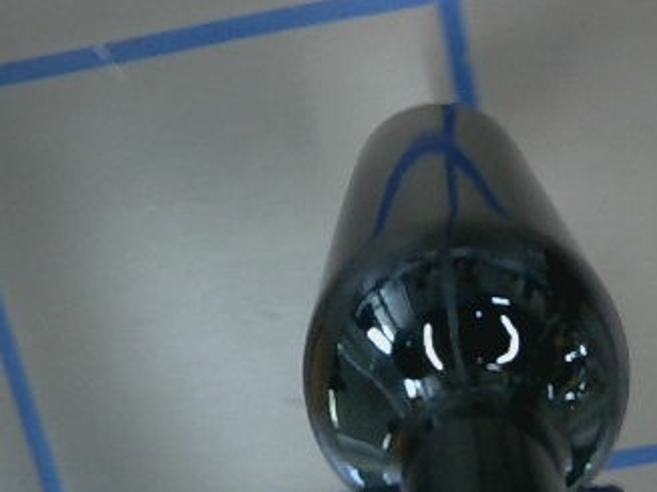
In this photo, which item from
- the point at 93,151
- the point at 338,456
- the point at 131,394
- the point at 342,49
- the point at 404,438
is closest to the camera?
the point at 404,438

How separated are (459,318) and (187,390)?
28.6 cm

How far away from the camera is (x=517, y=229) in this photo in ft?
0.647

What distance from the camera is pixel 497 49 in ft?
1.260

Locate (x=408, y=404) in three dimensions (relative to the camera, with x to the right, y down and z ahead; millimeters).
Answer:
(16, 31, 182)

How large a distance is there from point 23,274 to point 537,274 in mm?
312

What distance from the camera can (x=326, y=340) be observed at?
199 mm

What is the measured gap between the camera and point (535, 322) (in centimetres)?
18.2

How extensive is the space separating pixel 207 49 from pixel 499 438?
282 mm

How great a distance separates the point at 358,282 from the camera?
19.8 cm

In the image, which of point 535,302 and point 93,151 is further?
point 93,151

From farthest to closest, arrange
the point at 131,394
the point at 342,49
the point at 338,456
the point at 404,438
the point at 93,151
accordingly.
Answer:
the point at 131,394
the point at 93,151
the point at 342,49
the point at 338,456
the point at 404,438

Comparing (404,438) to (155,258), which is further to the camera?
(155,258)

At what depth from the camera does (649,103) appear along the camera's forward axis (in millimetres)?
382

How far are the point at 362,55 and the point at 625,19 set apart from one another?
11.2 cm

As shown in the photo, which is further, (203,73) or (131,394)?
(131,394)

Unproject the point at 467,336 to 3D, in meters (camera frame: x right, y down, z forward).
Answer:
(0.027, 0.018, 0.180)

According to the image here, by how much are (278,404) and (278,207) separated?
0.312ft

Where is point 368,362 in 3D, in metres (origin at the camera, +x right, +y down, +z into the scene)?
(0.008, 0.024, 0.191)

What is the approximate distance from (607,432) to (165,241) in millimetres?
277

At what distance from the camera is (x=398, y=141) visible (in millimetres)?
285

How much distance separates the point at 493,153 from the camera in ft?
0.842

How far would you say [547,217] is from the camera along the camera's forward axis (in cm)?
21.6
